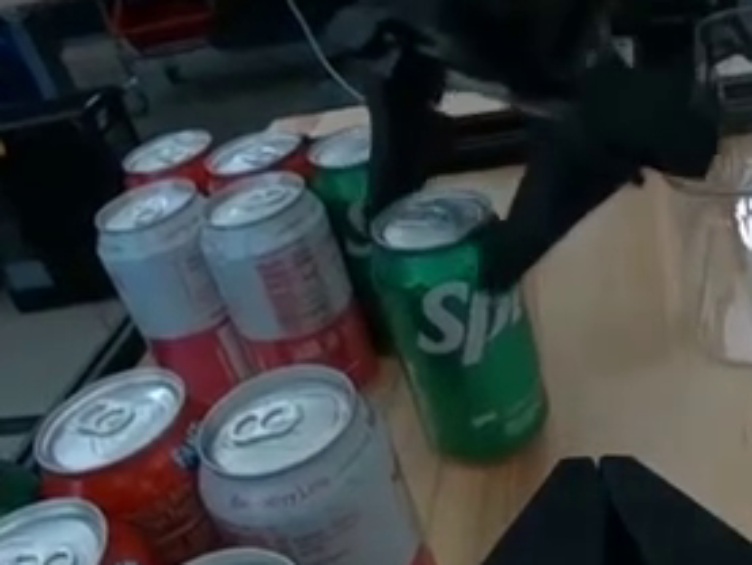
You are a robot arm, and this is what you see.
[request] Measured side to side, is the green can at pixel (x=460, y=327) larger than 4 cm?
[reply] yes
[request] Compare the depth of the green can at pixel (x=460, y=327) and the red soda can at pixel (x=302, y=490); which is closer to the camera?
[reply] the red soda can
